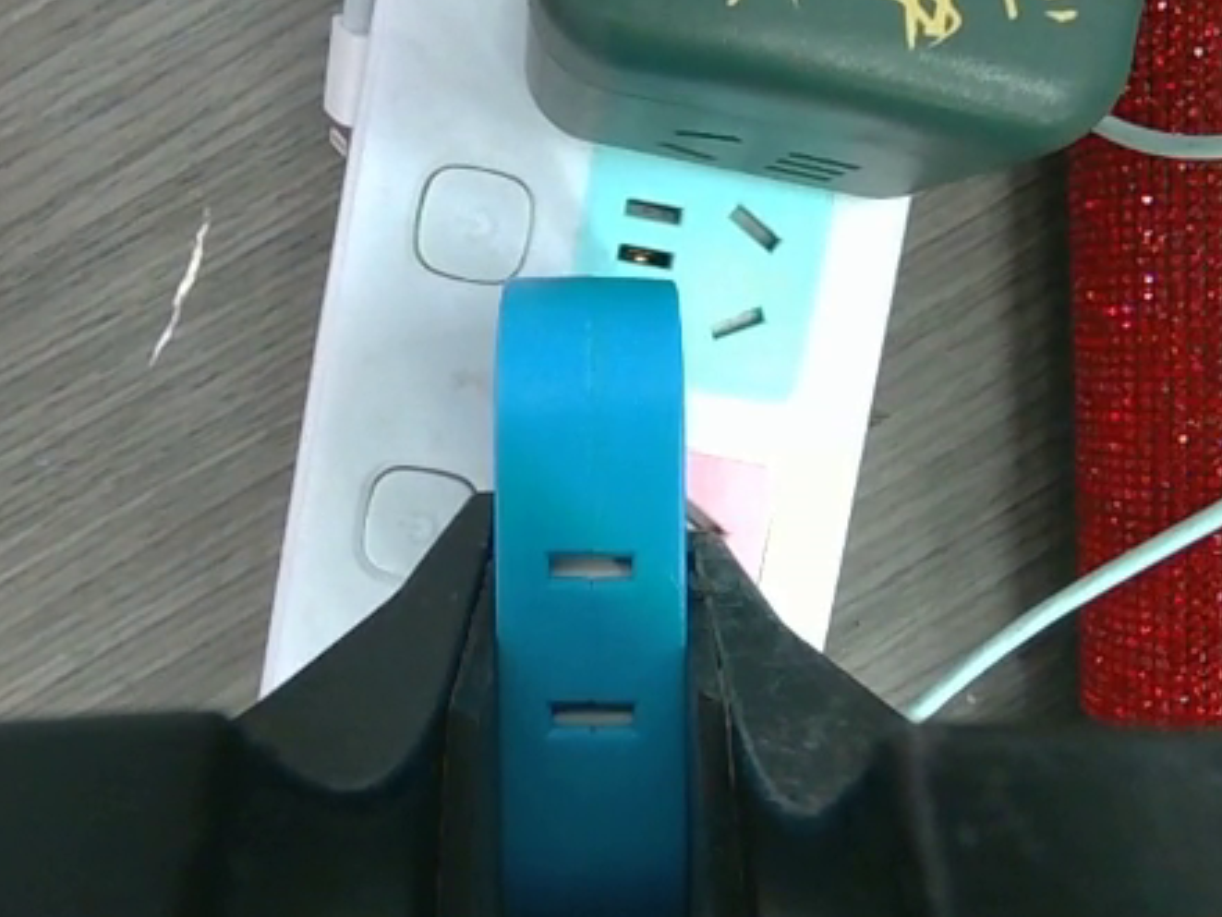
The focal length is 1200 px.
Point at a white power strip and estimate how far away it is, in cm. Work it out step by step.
Pixel: (472, 181)
Edges: (341, 204), (891, 288)
Size in pixels = sqrt((891 - 341)**2 + (288 - 204)**2) = 556 px
Physical size ~ 7.7 cm
Distance from the camera = focal length * physical size / size in pixels = 1200 * 7.7 / 556 = 16.6 cm
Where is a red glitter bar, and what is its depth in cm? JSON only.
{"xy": [1215, 286], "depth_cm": 16.8}
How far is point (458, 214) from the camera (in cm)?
16.3
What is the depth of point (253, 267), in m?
0.191
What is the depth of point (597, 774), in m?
0.101
